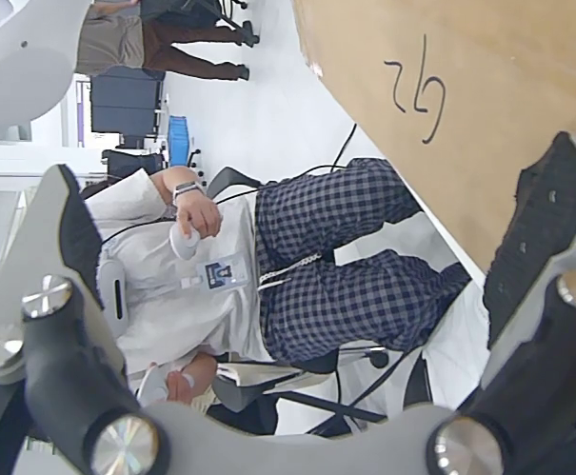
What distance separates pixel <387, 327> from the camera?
Close to 35.0 inches.
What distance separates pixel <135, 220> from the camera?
Close to 41.0 inches.
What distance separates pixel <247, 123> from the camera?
Close to 124.4 inches.
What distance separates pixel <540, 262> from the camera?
Close to 3.2 inches.
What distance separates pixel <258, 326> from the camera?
Close to 41.3 inches.
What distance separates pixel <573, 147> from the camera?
Close to 3.3 inches.
